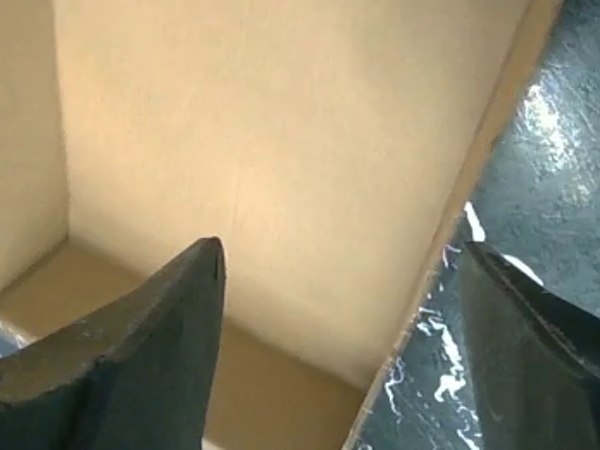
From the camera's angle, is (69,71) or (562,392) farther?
(69,71)

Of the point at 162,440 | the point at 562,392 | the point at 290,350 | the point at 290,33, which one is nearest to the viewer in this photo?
the point at 562,392

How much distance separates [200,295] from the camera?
129 mm

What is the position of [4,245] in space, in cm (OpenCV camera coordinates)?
(-13.0, 0.9, 30.9)

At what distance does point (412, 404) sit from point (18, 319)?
18.7cm

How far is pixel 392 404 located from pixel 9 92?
22.2 centimetres

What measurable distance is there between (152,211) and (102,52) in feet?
0.250

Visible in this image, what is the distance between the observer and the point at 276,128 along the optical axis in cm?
24.8

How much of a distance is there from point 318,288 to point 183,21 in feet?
0.400

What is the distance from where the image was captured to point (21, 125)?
10.95 inches

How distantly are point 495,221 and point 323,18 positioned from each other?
9.4 centimetres

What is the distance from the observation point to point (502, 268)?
0.122 m

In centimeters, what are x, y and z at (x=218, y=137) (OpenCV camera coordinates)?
(-3.2, -3.4, 26.4)

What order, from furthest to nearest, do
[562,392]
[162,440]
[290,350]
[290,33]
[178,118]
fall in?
[290,350], [178,118], [290,33], [162,440], [562,392]

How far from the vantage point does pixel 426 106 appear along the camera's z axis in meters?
0.215

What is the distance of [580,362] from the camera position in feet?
0.264

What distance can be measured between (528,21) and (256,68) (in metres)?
0.096

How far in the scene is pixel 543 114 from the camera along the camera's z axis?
0.672 ft

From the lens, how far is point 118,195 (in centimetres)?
31.5

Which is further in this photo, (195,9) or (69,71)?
(69,71)

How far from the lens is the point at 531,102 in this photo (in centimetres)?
20.4

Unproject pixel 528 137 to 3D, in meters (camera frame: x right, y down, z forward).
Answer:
(0.074, -0.028, 0.212)

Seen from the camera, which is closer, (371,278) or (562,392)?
(562,392)
